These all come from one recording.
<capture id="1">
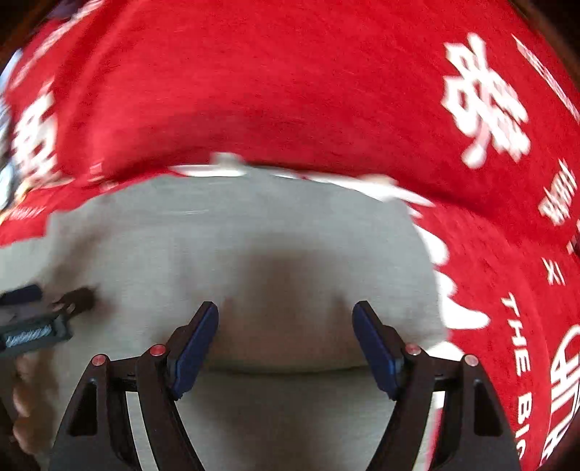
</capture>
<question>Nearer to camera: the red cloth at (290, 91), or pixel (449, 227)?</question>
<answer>the red cloth at (290, 91)</answer>
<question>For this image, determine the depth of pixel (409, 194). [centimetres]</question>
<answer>27.2 cm</answer>
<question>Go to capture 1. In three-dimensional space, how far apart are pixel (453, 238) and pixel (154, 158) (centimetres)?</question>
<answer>39.7 cm</answer>
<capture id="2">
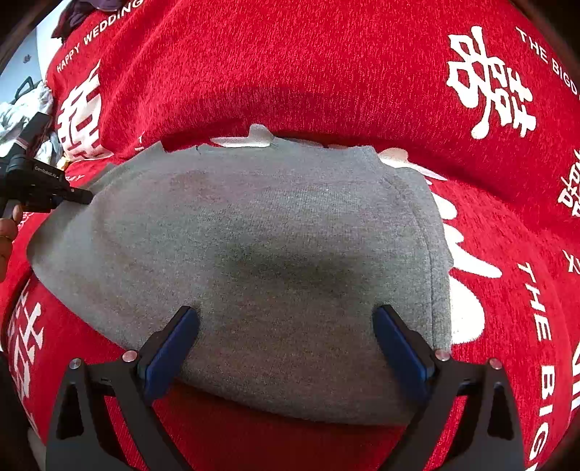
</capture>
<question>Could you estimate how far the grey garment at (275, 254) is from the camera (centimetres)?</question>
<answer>12.8 cm</answer>
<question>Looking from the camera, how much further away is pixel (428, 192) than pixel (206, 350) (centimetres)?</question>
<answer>7.7 cm</answer>
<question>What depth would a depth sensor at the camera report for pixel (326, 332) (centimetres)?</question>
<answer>10.0 cm</answer>
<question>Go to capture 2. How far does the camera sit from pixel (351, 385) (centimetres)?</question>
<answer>8.2 cm</answer>
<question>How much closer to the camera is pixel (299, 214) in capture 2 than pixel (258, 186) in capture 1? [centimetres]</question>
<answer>10.3 cm</answer>
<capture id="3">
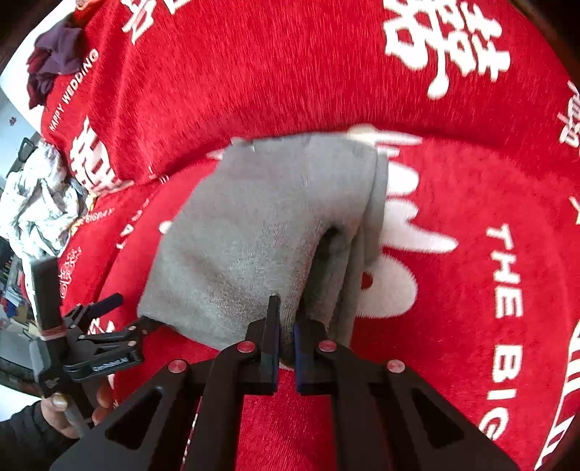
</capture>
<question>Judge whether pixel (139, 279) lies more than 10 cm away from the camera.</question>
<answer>yes</answer>
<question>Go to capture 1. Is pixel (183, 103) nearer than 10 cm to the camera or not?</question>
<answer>no</answer>
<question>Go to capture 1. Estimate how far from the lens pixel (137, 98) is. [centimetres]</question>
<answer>18.7 cm</answer>
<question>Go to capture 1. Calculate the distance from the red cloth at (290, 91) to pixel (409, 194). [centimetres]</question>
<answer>20.9 cm</answer>
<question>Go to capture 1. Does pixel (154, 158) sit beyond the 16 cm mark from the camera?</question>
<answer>yes</answer>
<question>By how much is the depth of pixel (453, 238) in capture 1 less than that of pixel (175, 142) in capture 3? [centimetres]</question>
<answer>12.0 cm</answer>
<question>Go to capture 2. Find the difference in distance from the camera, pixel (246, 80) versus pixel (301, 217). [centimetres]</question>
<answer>7.6 cm</answer>
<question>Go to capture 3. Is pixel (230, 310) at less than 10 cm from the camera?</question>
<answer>no</answer>
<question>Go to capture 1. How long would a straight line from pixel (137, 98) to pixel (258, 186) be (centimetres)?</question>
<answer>20.4 cm</answer>
